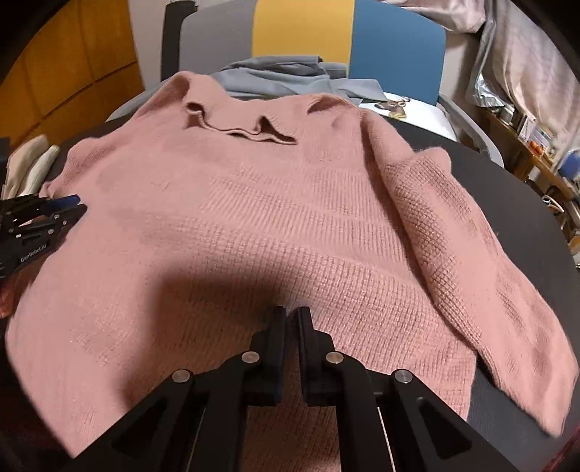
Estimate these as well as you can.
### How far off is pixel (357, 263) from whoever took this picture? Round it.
13 cm

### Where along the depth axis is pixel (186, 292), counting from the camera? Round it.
12 cm

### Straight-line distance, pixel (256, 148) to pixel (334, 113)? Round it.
14 cm

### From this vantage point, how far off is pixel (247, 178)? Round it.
18 cm

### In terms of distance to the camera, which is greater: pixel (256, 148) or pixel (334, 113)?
Pixel (334, 113)

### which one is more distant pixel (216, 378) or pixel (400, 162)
Pixel (400, 162)

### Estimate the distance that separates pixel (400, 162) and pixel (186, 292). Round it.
20 cm

